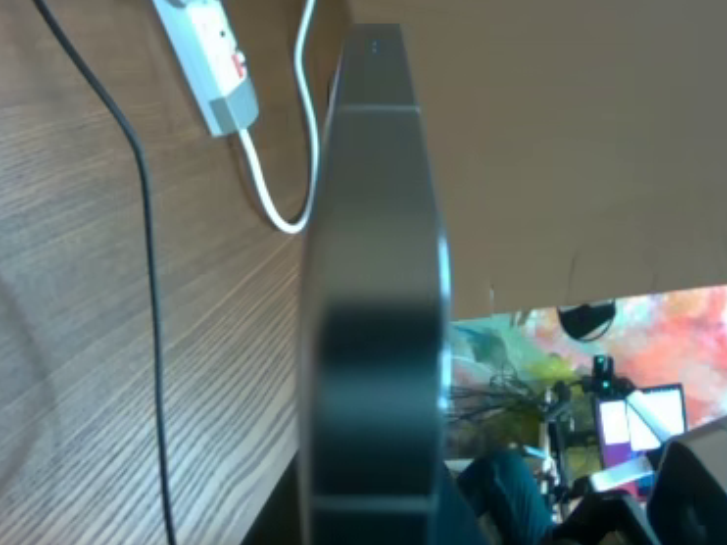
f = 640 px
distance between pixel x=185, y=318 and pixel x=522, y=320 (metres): 2.346
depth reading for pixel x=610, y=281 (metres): 0.895
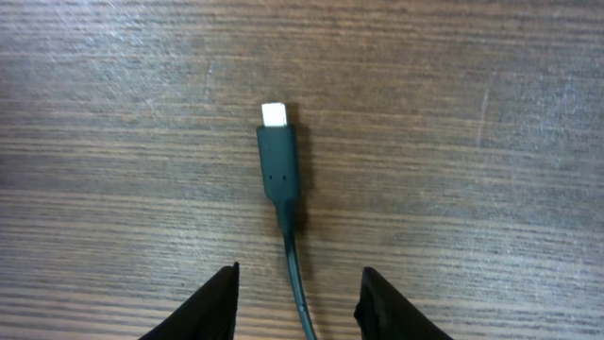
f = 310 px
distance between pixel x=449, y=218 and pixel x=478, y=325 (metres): 0.048
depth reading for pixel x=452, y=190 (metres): 0.099
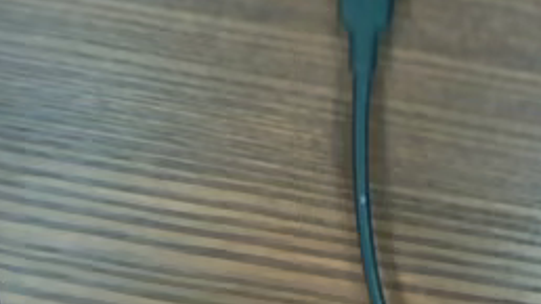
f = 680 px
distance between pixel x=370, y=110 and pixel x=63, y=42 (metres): 0.077
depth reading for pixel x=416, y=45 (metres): 0.154
